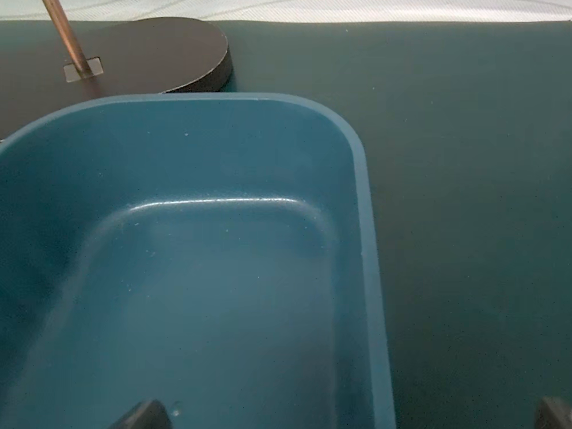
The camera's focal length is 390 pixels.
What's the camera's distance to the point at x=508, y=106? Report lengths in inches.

12.1 inches

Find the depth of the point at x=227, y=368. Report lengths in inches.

7.2 inches

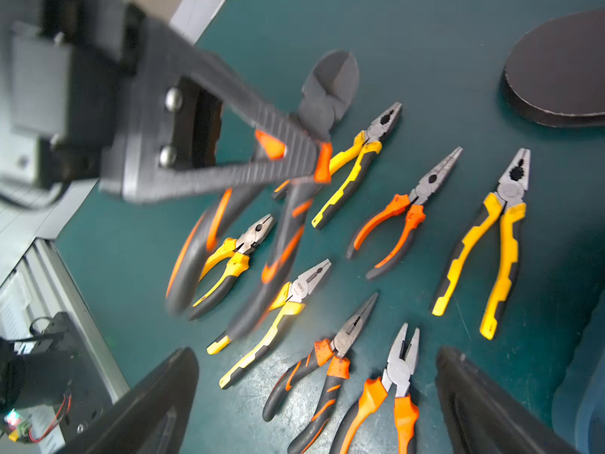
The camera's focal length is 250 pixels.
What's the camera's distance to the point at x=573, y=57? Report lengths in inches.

10.0 inches

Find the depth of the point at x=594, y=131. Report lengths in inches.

9.6 inches

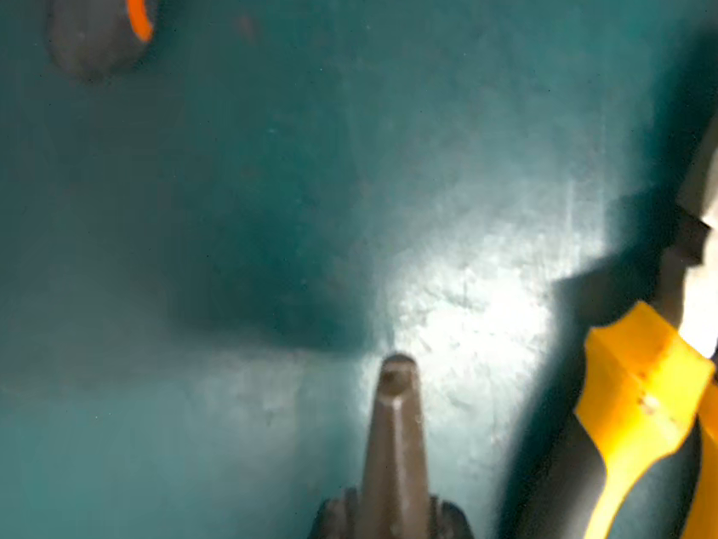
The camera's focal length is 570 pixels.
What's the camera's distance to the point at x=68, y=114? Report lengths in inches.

4.0 inches

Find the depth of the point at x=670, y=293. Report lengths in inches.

4.4 inches

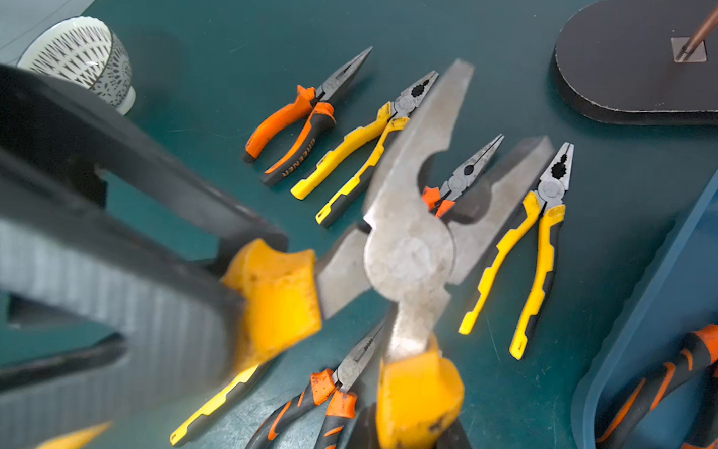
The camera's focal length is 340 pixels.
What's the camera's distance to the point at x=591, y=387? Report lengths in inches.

7.0 inches

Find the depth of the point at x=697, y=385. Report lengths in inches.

8.0 inches

